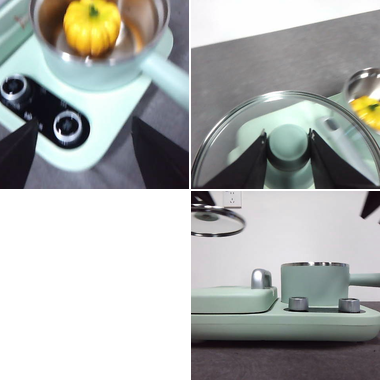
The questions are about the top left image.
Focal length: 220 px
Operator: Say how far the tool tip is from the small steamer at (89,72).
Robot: 11.2 cm
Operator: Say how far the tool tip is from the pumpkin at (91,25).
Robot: 16.9 cm
